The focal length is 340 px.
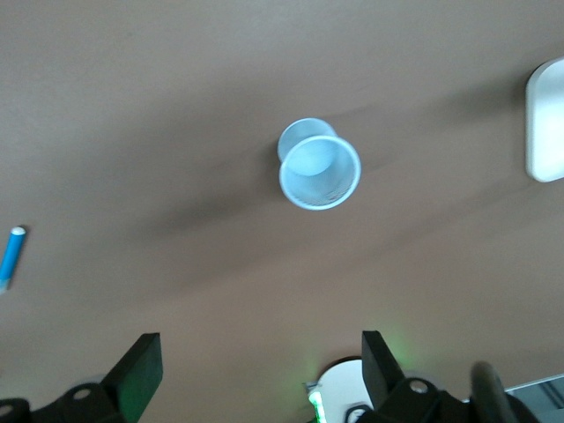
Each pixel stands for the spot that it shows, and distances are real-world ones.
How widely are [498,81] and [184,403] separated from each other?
2.582 ft

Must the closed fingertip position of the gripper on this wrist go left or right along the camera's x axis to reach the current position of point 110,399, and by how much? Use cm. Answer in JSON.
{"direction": "left", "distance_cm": 4.5}

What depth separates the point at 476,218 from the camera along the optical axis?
1.758 feet

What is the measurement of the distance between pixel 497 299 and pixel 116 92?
701 mm

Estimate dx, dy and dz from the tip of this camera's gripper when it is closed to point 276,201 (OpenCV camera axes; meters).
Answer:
(-0.001, -0.077, 0.338)

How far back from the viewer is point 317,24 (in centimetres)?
40.0

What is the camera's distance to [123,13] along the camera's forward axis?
0.383 m

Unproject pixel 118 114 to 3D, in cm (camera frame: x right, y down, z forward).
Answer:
(-21.1, -12.6, 43.2)

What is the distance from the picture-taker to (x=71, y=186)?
1.547 feet

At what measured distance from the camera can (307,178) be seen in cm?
47.2

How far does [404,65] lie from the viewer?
427 mm

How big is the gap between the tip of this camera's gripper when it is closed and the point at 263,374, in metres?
0.570

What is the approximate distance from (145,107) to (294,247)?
29.1 cm

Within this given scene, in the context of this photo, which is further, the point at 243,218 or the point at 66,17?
the point at 243,218

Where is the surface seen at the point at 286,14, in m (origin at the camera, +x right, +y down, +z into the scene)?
(0.003, -0.231, 0.393)

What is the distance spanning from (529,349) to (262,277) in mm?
574

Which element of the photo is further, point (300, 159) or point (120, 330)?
point (120, 330)

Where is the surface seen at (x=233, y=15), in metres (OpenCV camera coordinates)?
(-0.059, -0.228, 0.391)

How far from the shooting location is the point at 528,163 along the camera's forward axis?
0.493 metres

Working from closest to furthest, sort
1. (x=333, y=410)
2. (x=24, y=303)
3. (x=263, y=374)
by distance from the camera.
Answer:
(x=24, y=303) → (x=333, y=410) → (x=263, y=374)

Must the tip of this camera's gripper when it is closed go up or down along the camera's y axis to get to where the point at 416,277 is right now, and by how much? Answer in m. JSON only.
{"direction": "down", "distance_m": 0.050}

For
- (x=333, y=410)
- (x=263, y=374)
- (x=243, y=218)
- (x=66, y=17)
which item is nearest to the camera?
(x=66, y=17)

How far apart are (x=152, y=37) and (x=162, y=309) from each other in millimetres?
418

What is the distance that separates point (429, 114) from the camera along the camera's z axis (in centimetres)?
45.6

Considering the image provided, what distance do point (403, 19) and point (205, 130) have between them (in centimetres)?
27.8

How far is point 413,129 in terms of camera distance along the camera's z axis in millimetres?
465

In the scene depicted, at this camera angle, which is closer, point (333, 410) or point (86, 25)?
point (86, 25)
